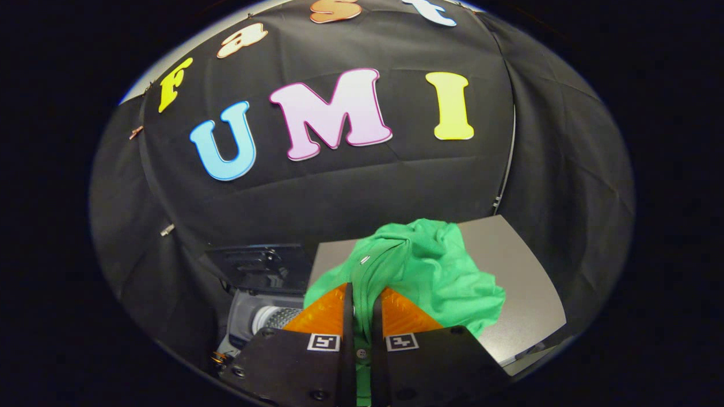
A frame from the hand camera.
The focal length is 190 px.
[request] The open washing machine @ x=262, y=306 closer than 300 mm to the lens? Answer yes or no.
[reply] no
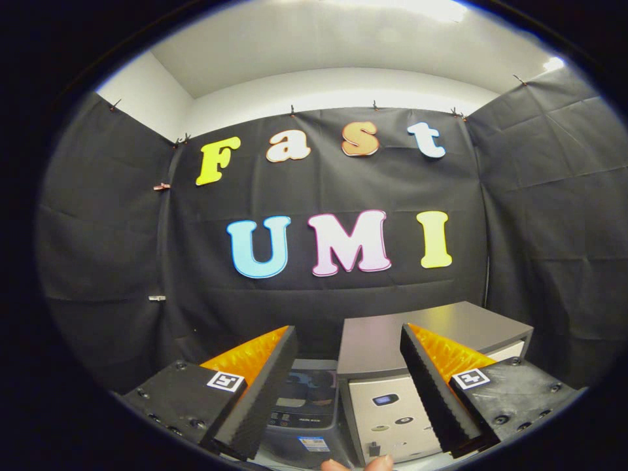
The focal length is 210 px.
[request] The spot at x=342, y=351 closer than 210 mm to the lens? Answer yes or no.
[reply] no
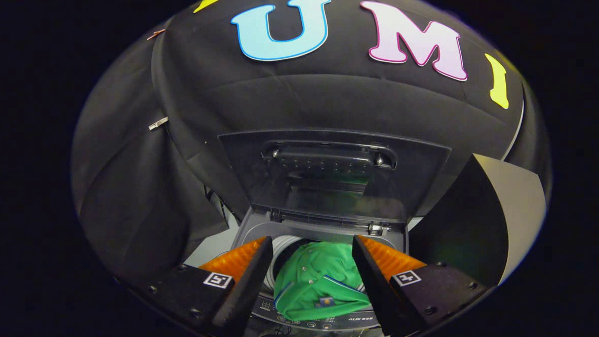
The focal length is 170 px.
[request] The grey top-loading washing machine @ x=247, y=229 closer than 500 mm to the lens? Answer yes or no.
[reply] yes
